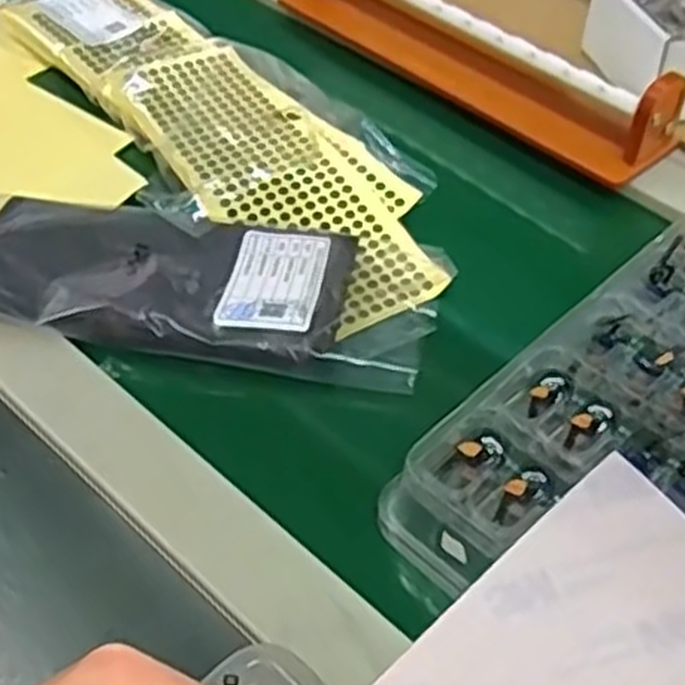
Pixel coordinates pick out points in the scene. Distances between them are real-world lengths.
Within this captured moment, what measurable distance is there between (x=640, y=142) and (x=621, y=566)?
413mm

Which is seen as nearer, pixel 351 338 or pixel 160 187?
pixel 351 338

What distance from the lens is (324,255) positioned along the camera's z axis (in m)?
0.48

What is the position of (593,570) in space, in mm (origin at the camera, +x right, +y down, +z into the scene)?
(45, 41, 162)

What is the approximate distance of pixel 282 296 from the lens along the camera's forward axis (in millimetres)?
458

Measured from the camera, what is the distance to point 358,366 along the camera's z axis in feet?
1.42

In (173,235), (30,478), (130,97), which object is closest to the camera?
(30,478)

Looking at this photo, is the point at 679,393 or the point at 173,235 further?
the point at 173,235

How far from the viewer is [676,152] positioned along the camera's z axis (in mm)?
552

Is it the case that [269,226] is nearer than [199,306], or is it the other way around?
[199,306]

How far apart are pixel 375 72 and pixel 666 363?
0.36m

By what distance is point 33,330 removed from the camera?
1.433 ft

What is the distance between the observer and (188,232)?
0.49 metres

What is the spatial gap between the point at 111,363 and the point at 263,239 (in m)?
0.10

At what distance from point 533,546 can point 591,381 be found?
0.26 meters

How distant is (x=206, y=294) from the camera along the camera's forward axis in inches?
17.83

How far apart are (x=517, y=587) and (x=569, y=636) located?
0.01 metres

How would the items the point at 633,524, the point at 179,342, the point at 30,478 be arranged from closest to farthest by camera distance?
1. the point at 633,524
2. the point at 30,478
3. the point at 179,342

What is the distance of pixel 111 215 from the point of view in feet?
1.64

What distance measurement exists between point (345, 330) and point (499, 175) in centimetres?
22.6

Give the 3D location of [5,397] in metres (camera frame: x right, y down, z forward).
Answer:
(-0.154, 0.025, 0.424)

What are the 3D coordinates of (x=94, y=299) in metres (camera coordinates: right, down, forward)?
(-0.118, -0.021, 0.444)

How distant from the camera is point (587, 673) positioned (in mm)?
165
